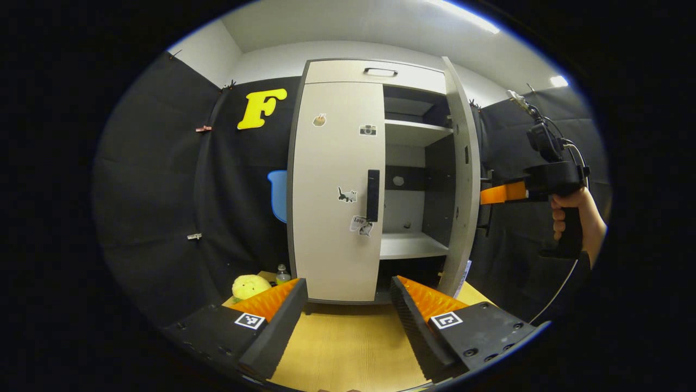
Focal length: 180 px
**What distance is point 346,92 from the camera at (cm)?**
44.6cm.

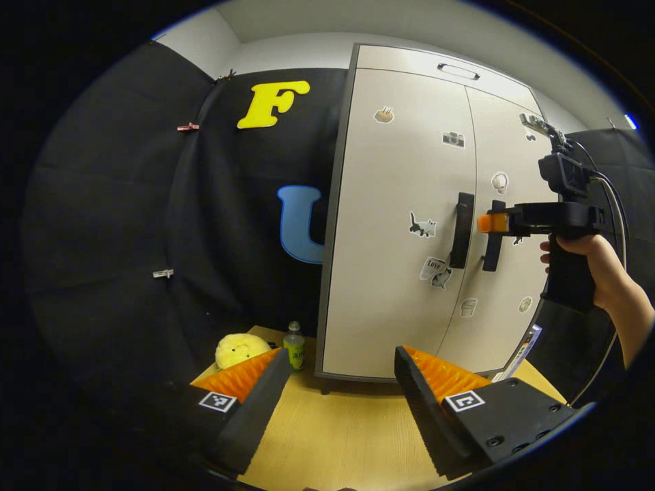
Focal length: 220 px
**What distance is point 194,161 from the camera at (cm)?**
74.1cm.

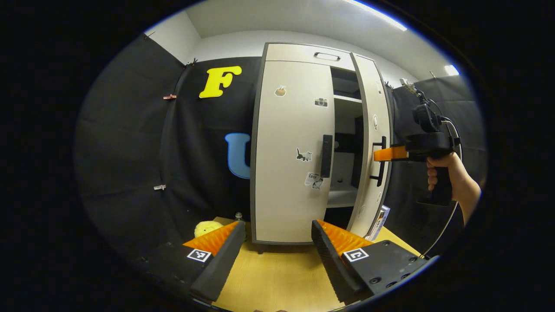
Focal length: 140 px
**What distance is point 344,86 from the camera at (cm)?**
58.7cm.

